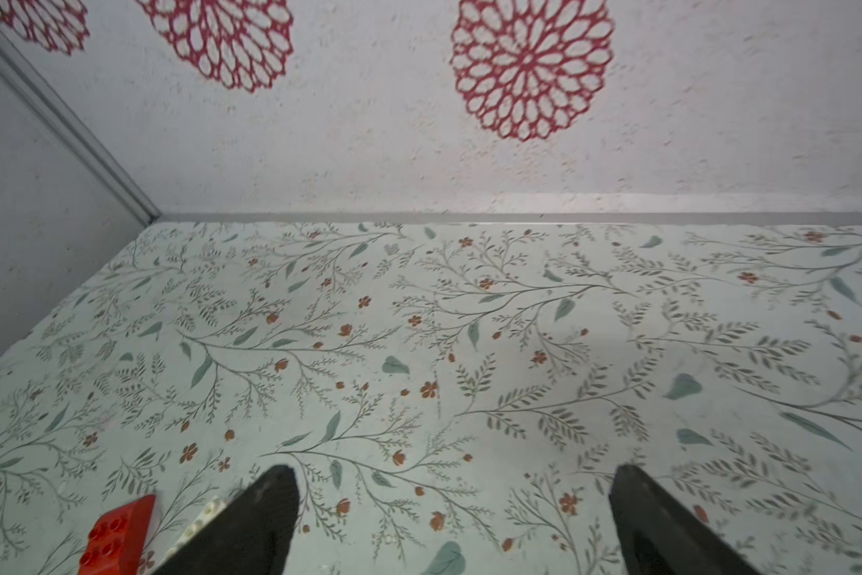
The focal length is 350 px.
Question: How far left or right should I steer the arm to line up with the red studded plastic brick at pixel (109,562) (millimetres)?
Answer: left by 266 mm

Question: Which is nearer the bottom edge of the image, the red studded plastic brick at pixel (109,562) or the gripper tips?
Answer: the red studded plastic brick at pixel (109,562)

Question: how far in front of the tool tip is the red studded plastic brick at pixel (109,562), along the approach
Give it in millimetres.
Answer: approx. 87 mm

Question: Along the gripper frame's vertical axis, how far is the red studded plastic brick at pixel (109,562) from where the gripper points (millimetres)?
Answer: down by 208 mm

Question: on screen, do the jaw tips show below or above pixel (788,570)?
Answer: above

